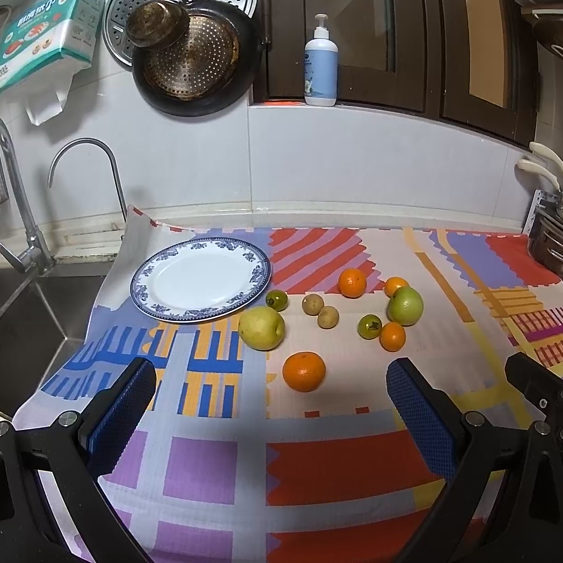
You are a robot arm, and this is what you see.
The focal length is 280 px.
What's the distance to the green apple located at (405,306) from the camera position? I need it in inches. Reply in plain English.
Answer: I'd estimate 12.4 in.
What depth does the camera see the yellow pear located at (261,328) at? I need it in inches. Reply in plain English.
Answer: The depth is 11.4 in.
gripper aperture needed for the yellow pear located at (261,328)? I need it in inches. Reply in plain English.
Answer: I'd say 2.0 in.
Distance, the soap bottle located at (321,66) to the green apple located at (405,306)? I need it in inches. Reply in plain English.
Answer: My estimate is 16.4 in.
